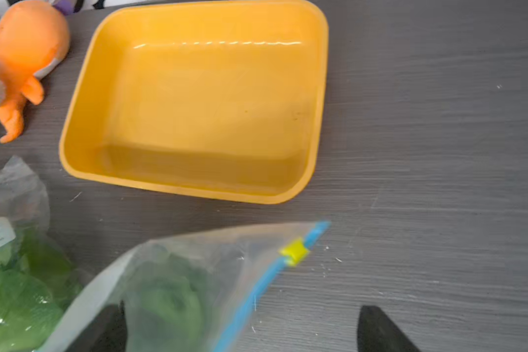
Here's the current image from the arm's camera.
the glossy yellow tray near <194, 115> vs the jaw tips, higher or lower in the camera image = Higher
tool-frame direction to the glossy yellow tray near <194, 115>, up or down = Down
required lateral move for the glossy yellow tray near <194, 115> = Left
